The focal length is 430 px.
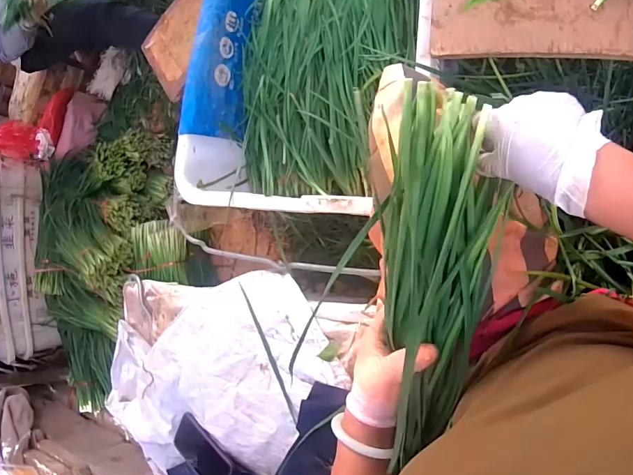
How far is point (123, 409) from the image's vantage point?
0.79 meters

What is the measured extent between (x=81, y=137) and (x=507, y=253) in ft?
4.60

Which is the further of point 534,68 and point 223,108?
point 223,108

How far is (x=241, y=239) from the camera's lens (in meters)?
1.12

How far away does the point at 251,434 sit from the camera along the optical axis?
603mm

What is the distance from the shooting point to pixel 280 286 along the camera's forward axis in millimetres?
654

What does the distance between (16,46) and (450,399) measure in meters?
1.39

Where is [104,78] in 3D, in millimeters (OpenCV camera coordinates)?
(-769, -538, 1310)

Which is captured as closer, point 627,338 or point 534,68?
point 627,338

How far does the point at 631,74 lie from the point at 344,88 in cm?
52.0

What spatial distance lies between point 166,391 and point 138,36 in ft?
3.23

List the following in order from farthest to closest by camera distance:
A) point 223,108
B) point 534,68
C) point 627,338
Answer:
point 223,108, point 534,68, point 627,338

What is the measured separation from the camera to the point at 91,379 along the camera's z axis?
3.815 ft

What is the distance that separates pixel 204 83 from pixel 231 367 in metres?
0.51

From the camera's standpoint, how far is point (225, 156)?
82.7cm

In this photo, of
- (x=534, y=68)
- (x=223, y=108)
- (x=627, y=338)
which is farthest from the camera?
(x=223, y=108)

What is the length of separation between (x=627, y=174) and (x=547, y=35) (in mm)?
264

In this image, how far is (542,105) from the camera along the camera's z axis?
28.2cm

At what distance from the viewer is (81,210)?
1.20 metres

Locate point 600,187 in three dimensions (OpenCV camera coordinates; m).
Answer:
(0.191, -0.033, 0.244)

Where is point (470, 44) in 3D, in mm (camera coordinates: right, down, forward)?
(178, -232, 451)

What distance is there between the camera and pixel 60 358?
1.30 m
